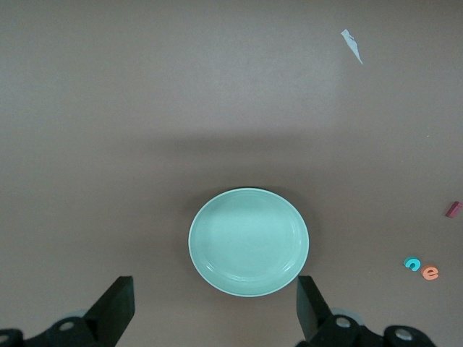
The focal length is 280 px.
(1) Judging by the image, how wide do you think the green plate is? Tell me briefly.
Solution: Around 0.196 meters across.
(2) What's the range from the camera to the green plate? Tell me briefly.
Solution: 0.477 meters from the camera.
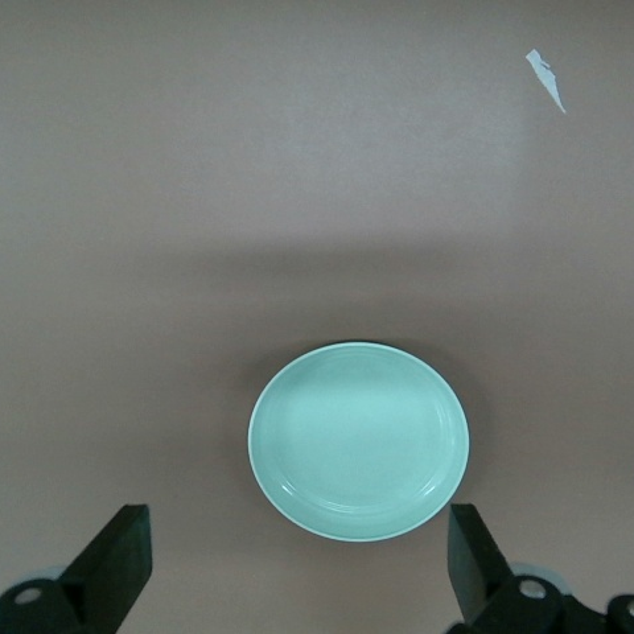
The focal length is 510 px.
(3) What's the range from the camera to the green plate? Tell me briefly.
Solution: 0.476 meters from the camera.
